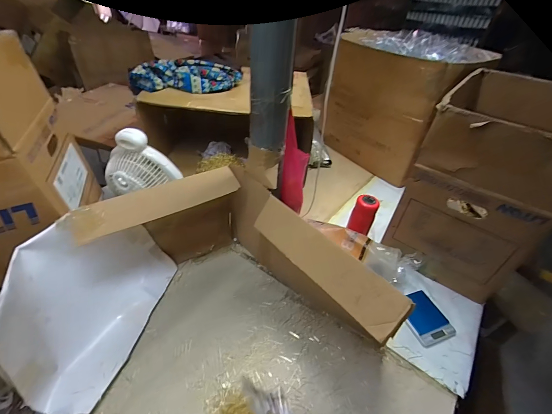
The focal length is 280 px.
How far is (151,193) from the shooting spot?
0.634 m

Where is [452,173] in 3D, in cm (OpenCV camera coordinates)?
(43.6, -8.4, 69.0)

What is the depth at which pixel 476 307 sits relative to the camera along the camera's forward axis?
796mm

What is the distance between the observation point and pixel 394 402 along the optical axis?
0.583 m

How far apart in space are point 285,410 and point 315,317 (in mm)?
301

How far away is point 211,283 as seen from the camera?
30.63 inches

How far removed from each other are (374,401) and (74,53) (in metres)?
2.923

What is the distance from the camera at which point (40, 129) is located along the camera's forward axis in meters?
0.634

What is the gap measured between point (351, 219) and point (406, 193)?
17.5cm

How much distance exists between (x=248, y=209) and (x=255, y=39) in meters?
0.421

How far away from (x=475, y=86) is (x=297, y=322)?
1108 millimetres

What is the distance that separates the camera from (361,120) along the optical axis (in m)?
1.300

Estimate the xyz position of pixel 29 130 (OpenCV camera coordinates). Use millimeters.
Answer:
(-521, -161, 591)

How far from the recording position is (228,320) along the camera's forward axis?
2.280 feet

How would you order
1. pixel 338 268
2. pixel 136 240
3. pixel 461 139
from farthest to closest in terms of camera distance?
pixel 136 240 → pixel 461 139 → pixel 338 268

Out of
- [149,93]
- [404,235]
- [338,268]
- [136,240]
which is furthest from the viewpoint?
[149,93]

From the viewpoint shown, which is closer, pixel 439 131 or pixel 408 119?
pixel 439 131

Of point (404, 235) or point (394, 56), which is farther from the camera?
point (394, 56)

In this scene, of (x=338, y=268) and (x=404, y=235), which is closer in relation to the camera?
(x=338, y=268)

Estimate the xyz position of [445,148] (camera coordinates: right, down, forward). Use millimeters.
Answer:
(412, -142, 677)

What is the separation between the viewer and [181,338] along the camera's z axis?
2.137 ft

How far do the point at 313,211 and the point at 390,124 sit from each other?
1.663 feet

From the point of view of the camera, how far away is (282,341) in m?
0.665
